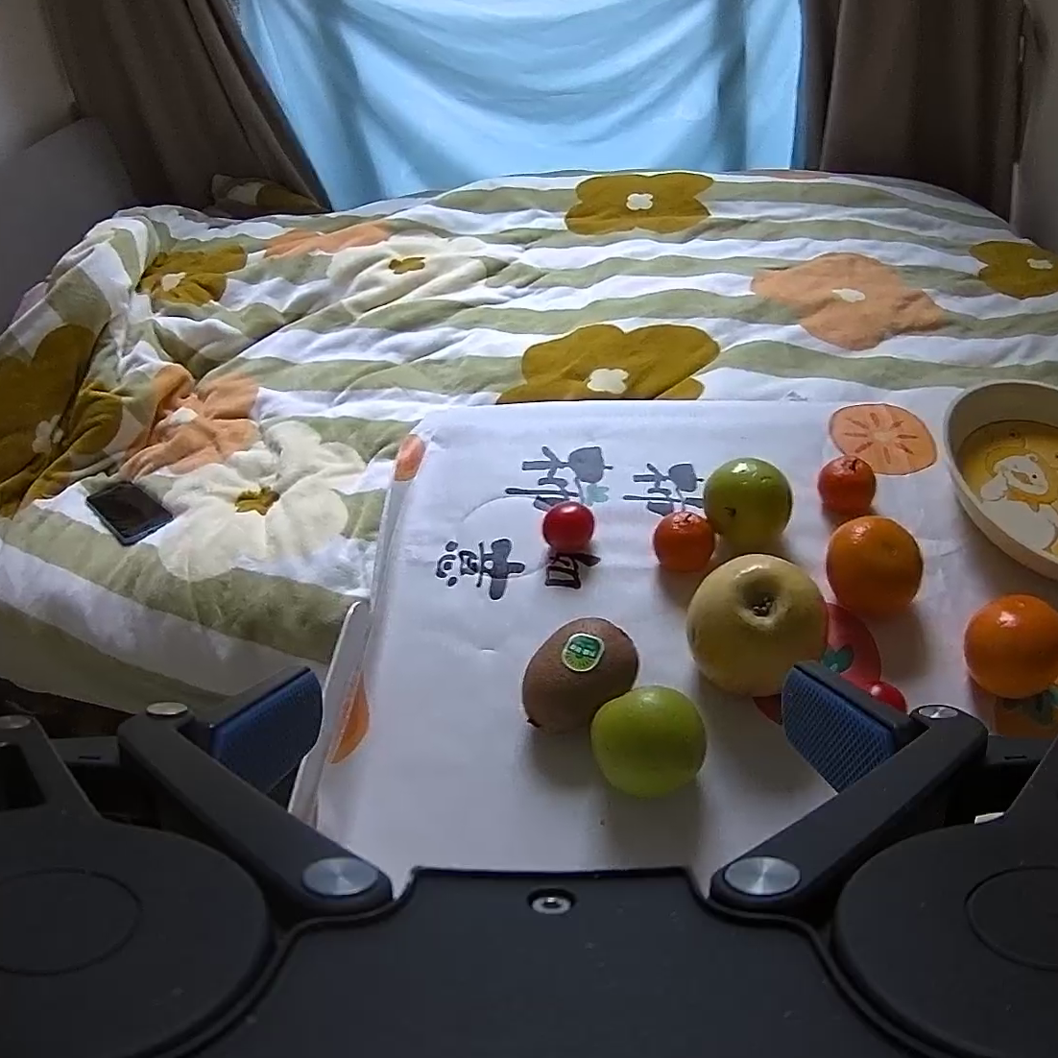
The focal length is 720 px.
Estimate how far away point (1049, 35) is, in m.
0.960
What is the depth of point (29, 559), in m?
0.721
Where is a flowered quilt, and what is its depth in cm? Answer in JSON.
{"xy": [246, 369], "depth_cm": 101.2}
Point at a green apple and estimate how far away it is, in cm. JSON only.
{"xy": [646, 737], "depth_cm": 30.1}
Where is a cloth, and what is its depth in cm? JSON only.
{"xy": [448, 60], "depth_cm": 141.8}
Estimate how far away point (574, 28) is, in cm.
136.2
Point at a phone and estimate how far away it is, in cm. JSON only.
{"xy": [123, 507], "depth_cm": 80.5}
